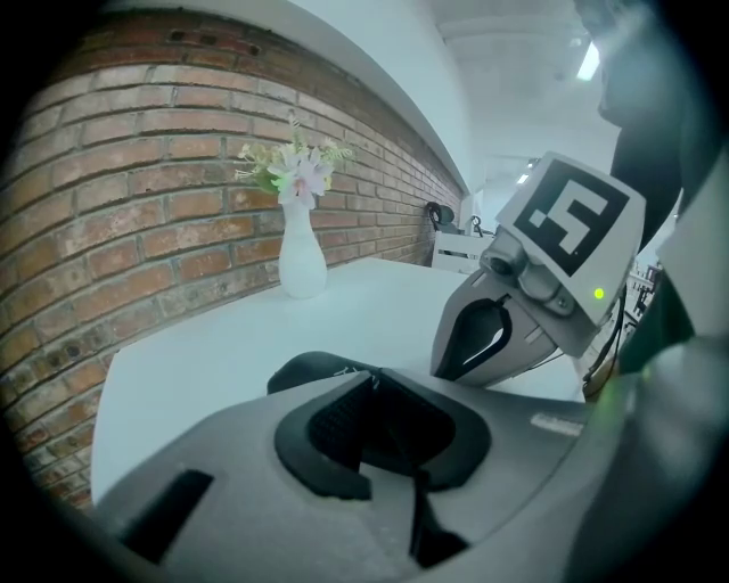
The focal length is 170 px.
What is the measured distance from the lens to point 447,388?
0.08 meters

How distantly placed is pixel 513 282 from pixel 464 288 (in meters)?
0.05

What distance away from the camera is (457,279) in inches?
18.24

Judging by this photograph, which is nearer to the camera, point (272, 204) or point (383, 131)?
point (272, 204)

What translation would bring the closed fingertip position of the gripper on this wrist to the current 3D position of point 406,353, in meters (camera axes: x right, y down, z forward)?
(0.039, 0.030, 0.100)

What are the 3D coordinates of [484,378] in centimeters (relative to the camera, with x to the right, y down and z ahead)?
(8.7, 6.8, 10.8)

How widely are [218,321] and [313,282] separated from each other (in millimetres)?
202

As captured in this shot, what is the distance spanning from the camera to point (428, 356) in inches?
8.01

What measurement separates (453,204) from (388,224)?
1719 millimetres

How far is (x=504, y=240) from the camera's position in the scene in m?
0.10

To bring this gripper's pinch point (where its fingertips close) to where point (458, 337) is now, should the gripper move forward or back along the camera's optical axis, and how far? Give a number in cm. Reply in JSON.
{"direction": "forward", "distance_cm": 3.4}

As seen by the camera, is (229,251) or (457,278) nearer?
(229,251)

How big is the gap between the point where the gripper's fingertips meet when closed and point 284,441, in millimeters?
76

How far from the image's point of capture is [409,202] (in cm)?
93.2

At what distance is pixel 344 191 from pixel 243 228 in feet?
1.14

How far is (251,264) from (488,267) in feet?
1.43

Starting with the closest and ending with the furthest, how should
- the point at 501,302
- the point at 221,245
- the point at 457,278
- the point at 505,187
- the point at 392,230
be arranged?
the point at 501,302 → the point at 221,245 → the point at 457,278 → the point at 392,230 → the point at 505,187

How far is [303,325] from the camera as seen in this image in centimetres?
26.5

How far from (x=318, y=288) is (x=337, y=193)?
1.125ft

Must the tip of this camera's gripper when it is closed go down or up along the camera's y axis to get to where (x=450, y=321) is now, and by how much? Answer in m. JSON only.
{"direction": "up", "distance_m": 0.023}

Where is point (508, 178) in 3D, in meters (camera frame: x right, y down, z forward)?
(2.980, -2.383, 2.712)

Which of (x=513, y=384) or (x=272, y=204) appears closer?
(x=513, y=384)

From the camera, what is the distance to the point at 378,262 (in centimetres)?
63.6

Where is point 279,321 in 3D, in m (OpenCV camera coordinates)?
(-0.153, 0.056, 0.270)

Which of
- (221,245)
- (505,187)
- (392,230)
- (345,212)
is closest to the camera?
(221,245)

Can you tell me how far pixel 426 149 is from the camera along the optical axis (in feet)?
3.22

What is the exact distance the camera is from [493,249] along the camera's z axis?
10.2 centimetres
